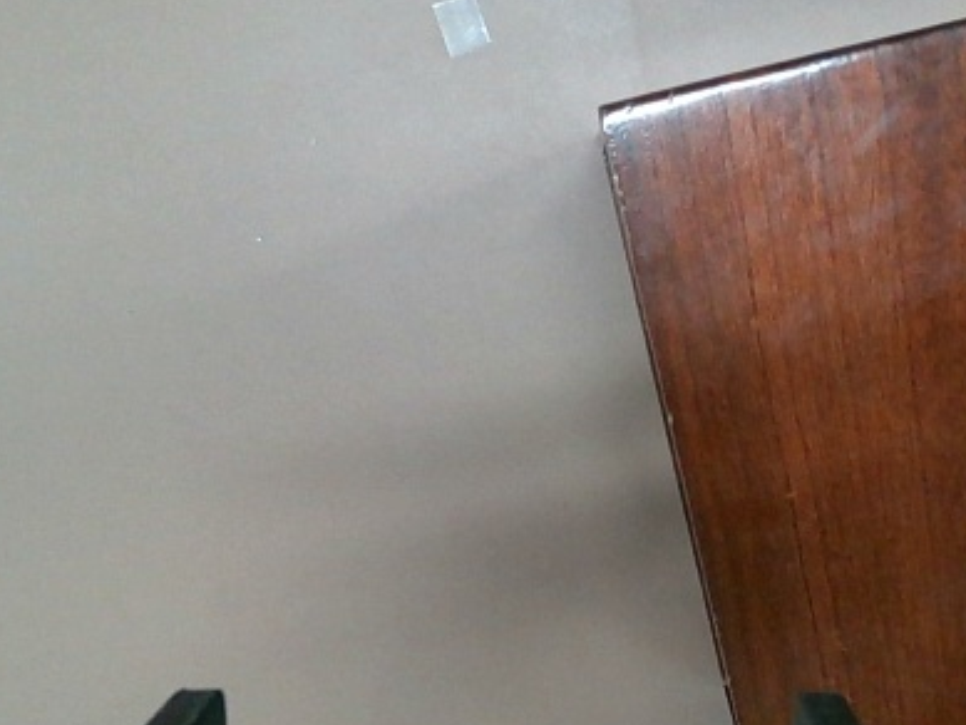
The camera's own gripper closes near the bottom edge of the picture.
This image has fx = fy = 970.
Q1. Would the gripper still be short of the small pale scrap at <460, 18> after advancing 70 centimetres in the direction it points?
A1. no

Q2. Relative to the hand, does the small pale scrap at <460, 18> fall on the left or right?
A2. left

